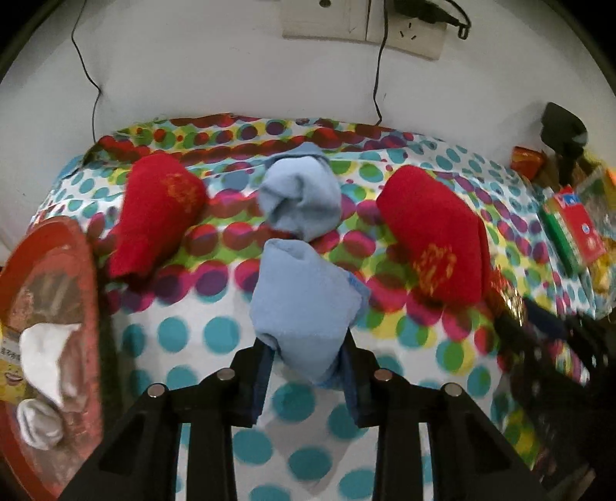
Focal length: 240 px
Please give distance of the dotted cloth seen at (184,335) from pixel (195,428). Give it in centimetres. Answer in JSON.
Answer: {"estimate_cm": 9.6}
Could you check which is nearer to the camera, pixel (483,155) or the dotted cloth seen at (184,335)? Answer in JSON.
Answer: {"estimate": "dotted cloth seen at (184,335)"}
I want to know how far pixel (195,428) is from the camera. Give it in centimetres. Answer in JSON.
Answer: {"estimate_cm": 4.9}
Could you work out the distance between pixel (266,190) and pixel (483,155), in centimetres? Answer in JSON.
Answer: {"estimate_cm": 33.7}
